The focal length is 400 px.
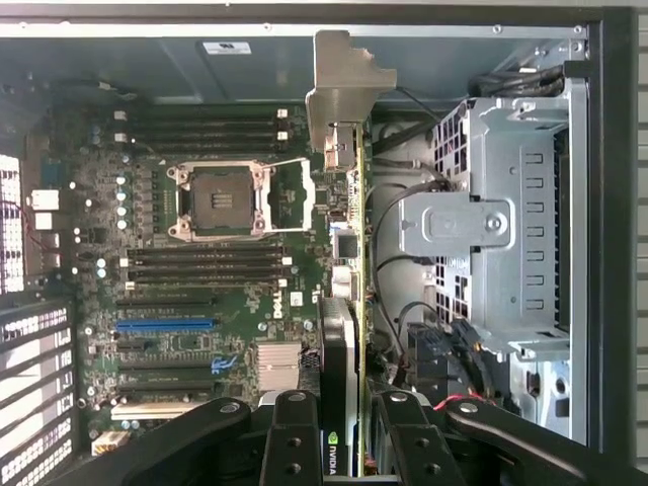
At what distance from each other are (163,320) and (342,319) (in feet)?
0.937

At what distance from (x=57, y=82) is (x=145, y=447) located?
0.340 metres

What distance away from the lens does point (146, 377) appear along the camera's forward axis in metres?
0.380

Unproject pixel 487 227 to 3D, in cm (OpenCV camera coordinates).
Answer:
(12.7, -1.6, 30.7)

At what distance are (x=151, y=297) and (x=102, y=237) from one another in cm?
7.3

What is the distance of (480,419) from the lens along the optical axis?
9.5 cm

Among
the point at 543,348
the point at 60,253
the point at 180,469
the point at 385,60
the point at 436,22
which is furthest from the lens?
the point at 60,253

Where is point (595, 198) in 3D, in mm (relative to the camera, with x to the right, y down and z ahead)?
(166, -30, 241)

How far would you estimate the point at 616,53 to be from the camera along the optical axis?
0.238 meters

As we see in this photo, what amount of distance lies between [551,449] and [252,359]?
0.326m

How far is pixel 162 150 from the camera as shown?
37.4 cm

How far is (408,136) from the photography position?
0.392m

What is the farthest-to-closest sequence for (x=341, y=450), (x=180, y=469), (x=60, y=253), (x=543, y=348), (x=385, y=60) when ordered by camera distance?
(x=60, y=253), (x=385, y=60), (x=543, y=348), (x=341, y=450), (x=180, y=469)

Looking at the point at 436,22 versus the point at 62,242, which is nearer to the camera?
the point at 436,22

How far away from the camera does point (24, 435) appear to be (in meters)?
0.309

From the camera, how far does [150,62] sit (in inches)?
11.22

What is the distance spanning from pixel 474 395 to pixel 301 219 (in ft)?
0.690

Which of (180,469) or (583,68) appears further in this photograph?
(583,68)

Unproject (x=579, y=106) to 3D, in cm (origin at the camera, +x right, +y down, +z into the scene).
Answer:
(15.7, -8.6, 24.1)

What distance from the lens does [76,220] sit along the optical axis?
1.223 ft

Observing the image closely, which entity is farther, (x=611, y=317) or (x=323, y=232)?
(x=323, y=232)

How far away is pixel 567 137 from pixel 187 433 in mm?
332

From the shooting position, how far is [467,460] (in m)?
0.094
